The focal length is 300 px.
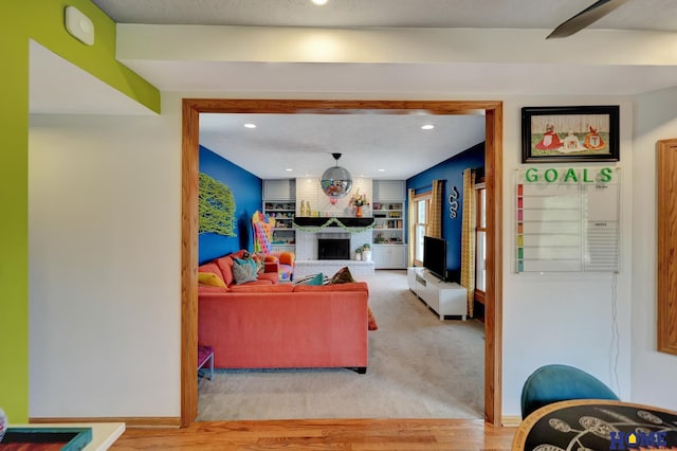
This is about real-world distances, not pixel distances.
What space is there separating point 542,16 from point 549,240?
1393 mm

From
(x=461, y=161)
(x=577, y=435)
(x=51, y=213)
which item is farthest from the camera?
(x=461, y=161)

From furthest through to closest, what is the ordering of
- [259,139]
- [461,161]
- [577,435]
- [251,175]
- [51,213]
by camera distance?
1. [251,175]
2. [461,161]
3. [259,139]
4. [51,213]
5. [577,435]

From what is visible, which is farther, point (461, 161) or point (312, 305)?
point (461, 161)

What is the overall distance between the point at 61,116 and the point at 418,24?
242 centimetres

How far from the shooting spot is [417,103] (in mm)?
2113

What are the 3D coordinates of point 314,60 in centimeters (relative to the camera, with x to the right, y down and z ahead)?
(-13, -93, 168)

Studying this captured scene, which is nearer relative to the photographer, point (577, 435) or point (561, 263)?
point (577, 435)

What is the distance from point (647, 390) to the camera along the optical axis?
205 centimetres

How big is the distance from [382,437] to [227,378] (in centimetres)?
152

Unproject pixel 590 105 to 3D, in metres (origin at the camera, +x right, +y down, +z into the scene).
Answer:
(1.78, -0.85, 2.10)

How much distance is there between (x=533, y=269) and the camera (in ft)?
6.92

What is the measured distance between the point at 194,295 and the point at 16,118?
1.35 metres

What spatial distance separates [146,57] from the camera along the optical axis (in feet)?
5.49

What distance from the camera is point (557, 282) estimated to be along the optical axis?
7.00 ft

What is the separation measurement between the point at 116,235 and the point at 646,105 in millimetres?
3769

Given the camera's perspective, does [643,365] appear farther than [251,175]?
No

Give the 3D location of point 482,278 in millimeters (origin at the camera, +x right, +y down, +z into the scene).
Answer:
(2183, 808, 4496)

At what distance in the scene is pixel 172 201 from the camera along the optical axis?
2.06m

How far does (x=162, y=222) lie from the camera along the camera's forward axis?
2.06 meters

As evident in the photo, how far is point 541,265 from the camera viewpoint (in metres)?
2.11

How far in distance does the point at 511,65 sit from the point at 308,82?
1.22 m

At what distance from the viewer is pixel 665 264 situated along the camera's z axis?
6.53 feet
